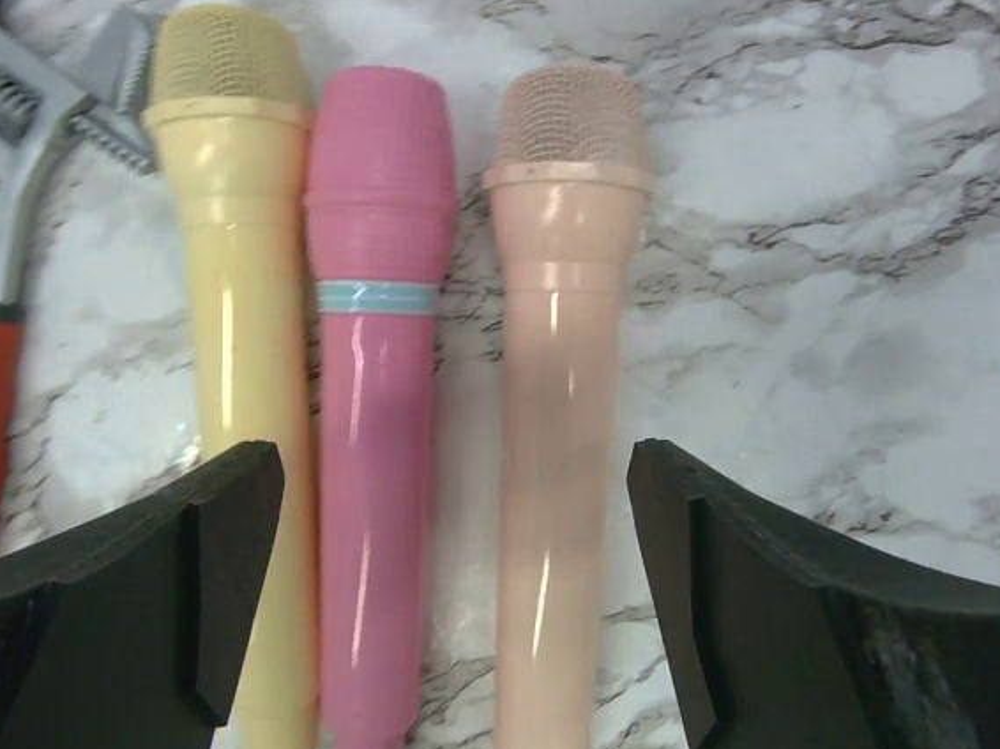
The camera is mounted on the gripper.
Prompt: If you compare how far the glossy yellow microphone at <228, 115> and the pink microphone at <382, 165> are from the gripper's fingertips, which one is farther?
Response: the glossy yellow microphone

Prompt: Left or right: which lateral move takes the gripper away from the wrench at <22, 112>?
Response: right

